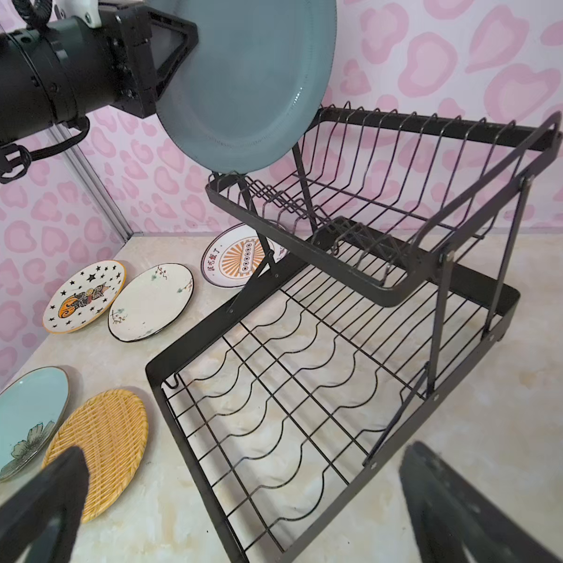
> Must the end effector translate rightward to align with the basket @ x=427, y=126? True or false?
true
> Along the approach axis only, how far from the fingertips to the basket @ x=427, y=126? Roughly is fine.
12 in
